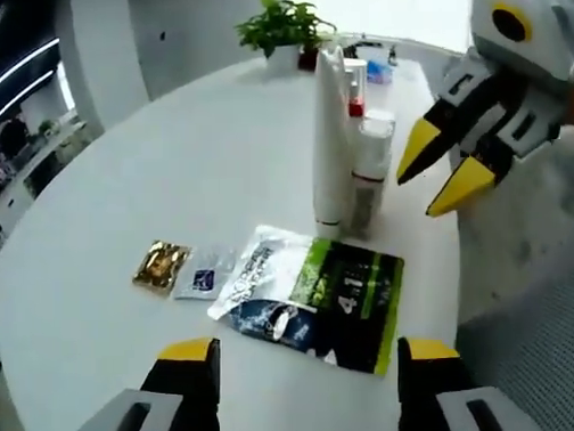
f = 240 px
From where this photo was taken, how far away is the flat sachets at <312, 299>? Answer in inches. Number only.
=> 7.9
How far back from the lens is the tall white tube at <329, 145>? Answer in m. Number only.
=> 0.165
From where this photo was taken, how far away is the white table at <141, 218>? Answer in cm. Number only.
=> 31.8
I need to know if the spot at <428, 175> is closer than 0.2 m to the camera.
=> Nope
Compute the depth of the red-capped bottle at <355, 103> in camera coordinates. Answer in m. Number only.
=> 0.191
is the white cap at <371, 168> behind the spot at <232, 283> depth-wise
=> Nope
